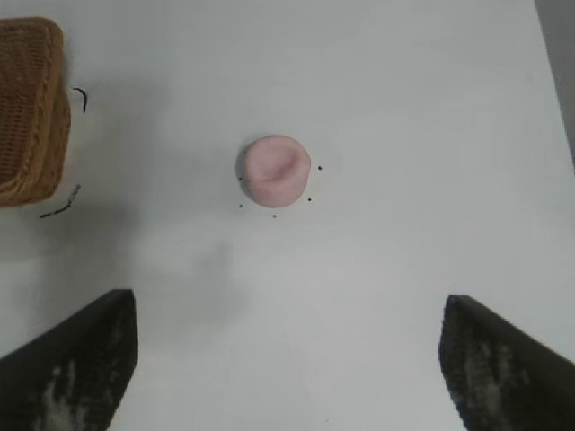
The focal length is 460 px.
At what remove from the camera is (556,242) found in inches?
16.18

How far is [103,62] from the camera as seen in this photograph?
50.2cm

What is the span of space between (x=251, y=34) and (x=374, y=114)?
0.165 metres

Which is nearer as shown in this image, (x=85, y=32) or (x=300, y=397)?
(x=300, y=397)

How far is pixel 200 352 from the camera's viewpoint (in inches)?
15.58

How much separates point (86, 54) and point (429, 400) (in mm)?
482

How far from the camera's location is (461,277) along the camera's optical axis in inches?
15.93

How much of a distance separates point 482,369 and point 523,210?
1.199ft

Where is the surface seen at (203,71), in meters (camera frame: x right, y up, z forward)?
(-0.093, 0.143, 0.492)

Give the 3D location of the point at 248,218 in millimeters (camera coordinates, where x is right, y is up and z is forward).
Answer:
(-40, -12, 433)

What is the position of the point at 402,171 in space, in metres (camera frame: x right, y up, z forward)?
(0.107, 0.033, 0.441)

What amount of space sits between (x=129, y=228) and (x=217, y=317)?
0.396 feet

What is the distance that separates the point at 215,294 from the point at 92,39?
32.1cm

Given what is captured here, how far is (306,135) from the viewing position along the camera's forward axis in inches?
18.08

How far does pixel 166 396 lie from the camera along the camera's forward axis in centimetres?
38.6

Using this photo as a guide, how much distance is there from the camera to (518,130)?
45.0 cm

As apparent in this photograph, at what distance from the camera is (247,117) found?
47.0cm

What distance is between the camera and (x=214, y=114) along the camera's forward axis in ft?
1.552

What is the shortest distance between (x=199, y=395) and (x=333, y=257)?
0.532ft

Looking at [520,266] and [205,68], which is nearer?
[520,266]

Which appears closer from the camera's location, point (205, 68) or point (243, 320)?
point (243, 320)
